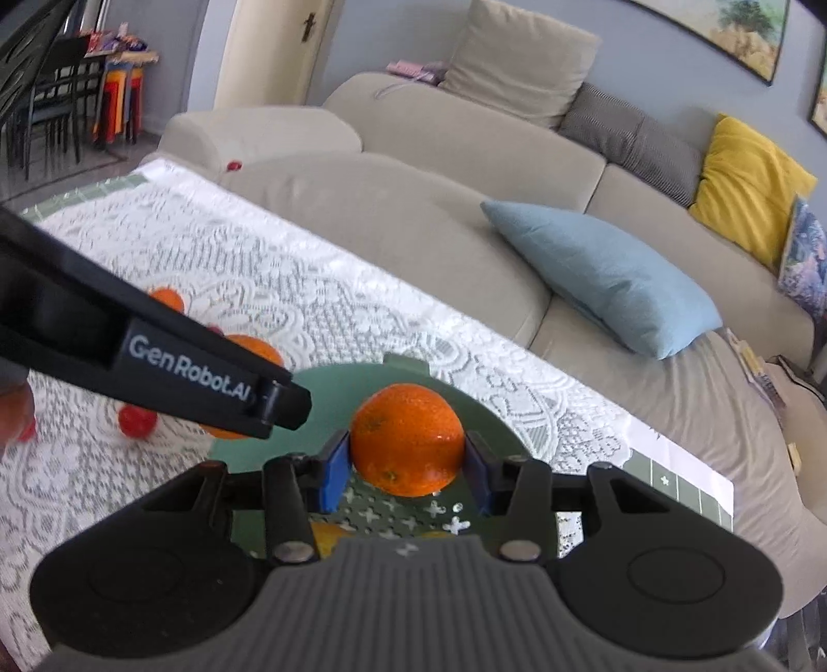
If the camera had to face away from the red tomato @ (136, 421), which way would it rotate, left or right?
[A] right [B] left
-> [A]
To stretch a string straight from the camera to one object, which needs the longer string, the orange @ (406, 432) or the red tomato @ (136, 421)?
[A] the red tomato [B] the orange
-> [A]
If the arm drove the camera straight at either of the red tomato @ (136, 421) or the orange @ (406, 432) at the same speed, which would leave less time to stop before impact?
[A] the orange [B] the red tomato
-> [A]
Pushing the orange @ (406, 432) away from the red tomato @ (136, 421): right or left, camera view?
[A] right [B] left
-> [A]
